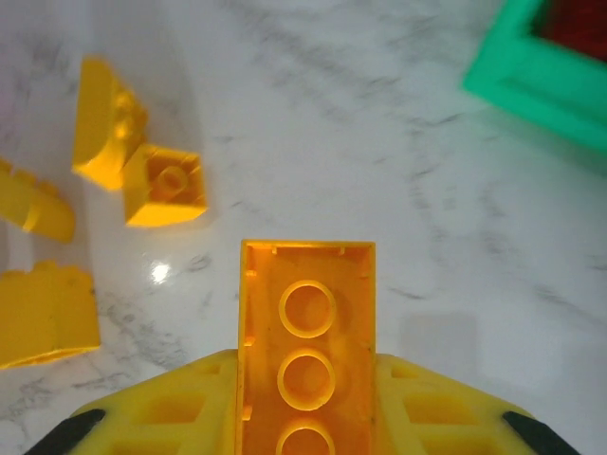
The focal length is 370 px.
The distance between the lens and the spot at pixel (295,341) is 8.5 cm.
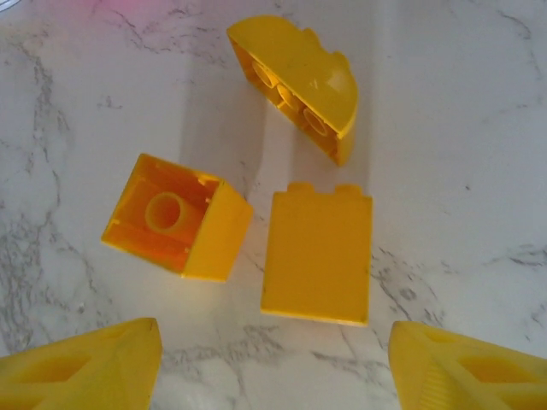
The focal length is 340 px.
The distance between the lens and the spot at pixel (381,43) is 15.0 cm.
